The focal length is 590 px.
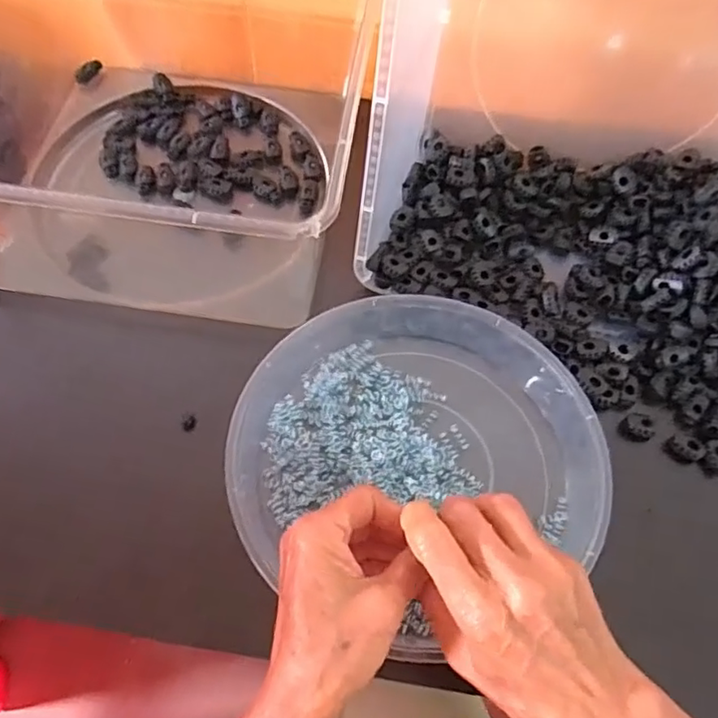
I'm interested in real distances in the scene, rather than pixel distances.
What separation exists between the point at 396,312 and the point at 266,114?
0.807 ft

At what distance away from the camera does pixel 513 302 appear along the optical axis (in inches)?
18.02

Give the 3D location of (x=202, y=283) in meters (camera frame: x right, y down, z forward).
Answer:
(-0.131, -0.063, 0.494)

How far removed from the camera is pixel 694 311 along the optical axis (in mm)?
442

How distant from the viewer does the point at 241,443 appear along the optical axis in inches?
14.88

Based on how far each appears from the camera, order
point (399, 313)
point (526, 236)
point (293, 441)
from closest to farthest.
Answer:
point (293, 441) < point (399, 313) < point (526, 236)

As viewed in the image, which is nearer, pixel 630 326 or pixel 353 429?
pixel 353 429

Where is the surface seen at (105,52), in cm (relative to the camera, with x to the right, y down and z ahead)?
(-24.7, -29.8, 58.8)

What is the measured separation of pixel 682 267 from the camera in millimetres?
463

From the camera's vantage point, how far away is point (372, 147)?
1.261 ft

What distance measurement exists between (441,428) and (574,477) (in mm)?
93

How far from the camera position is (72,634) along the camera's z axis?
109.9cm

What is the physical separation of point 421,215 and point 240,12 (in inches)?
10.23

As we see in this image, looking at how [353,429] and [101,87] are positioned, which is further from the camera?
[101,87]

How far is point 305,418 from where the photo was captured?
0.410 metres

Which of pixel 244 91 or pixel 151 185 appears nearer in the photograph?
pixel 151 185

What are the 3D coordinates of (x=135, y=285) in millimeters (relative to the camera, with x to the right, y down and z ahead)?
(-181, -59, 479)

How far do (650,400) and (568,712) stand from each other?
0.868 feet

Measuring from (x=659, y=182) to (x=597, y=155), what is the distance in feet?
0.177

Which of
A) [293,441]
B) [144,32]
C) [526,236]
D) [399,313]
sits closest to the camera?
[293,441]

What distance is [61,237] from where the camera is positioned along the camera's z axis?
0.478 m

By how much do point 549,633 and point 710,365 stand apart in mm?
280

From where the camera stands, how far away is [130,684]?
3.619 ft
